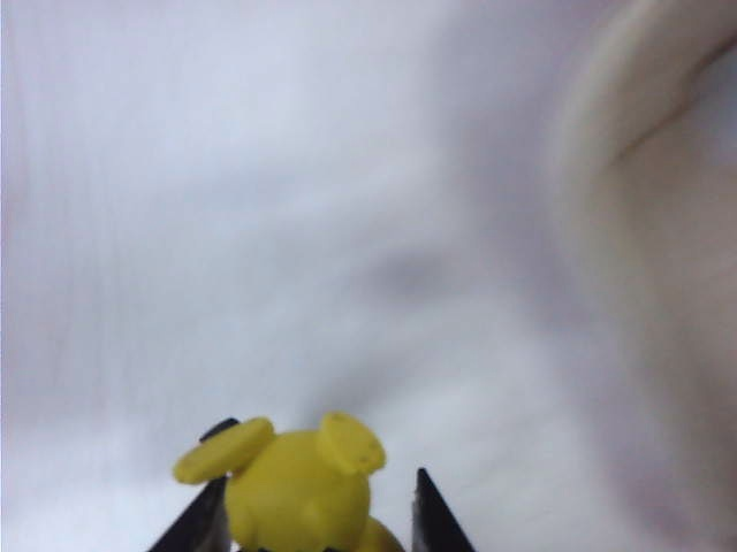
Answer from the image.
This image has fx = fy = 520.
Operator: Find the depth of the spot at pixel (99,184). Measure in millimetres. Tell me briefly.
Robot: Depth: 140mm.
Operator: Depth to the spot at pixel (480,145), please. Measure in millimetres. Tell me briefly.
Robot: The spot at pixel (480,145) sits about 142mm away.
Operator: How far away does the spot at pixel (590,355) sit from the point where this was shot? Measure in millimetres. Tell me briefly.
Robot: Depth: 151mm.
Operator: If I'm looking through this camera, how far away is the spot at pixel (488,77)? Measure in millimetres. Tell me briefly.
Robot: Somewhere near 139mm.
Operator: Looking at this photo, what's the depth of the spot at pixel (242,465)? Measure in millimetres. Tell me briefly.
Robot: Around 89mm.
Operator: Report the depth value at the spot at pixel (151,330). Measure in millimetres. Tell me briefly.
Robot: Maybe 146mm.
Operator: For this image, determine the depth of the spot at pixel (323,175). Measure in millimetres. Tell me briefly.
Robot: That's 142mm.
